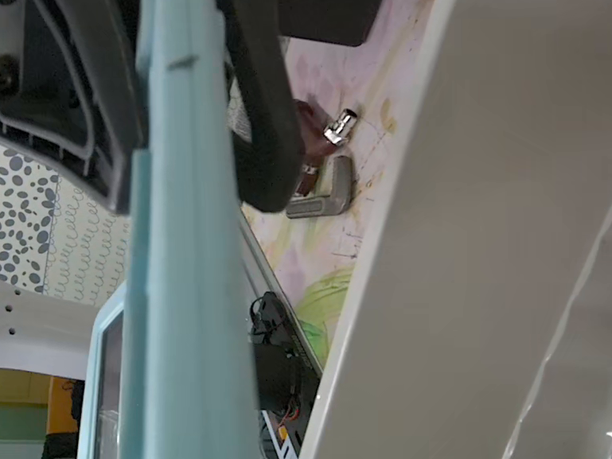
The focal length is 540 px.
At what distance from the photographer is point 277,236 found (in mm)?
656

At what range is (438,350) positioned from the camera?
0.265 metres

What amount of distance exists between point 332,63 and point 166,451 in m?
0.555

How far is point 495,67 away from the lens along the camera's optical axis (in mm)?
223

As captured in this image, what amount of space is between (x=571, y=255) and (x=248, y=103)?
0.201 metres

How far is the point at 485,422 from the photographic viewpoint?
0.958 ft

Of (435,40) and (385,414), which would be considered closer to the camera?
(435,40)

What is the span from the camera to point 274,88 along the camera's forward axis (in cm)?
11.7

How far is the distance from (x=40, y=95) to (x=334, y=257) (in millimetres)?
424

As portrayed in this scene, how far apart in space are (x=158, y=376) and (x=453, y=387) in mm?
236

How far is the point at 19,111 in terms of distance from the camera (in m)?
0.126

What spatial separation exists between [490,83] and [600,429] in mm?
180

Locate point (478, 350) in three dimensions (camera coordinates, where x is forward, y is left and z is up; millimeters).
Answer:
(274, -73, -51)

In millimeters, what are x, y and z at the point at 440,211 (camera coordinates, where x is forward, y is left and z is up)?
(239, -50, 7)

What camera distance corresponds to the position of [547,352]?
0.289 meters

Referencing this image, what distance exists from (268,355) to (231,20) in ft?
1.555

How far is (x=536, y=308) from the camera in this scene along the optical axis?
27.7 centimetres

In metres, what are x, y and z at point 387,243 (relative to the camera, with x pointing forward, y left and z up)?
(0.236, -0.030, -0.005)

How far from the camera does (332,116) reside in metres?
0.568

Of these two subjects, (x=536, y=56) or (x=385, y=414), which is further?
(x=385, y=414)
